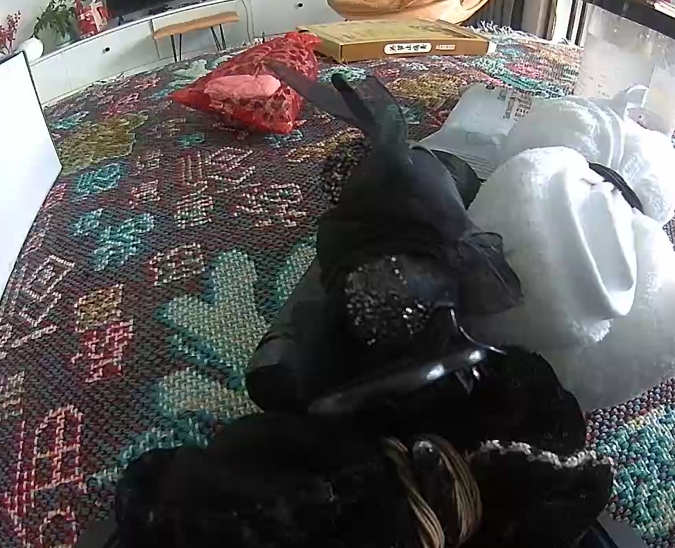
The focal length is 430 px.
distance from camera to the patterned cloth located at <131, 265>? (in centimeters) Its depth is about 17.2 centimeters.
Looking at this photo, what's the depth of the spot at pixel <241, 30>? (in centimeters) Somewhere near 231.1 centimeters.
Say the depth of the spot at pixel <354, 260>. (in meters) Looks like 0.083 meters.
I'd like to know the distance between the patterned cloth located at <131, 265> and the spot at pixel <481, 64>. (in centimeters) About 38.9 centimeters, straight-line.
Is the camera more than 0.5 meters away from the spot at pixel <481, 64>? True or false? false
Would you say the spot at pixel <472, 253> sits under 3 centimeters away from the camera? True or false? false
